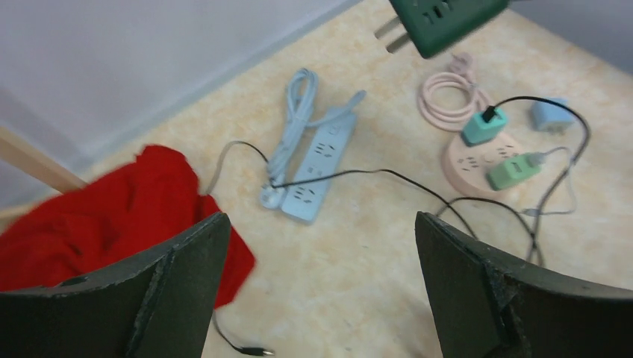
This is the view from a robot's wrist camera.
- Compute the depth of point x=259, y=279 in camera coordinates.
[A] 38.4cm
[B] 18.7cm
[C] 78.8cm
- A
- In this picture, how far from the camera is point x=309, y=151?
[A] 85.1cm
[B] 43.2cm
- B
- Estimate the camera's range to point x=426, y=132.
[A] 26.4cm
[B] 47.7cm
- B
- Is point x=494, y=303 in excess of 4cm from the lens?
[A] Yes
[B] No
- A
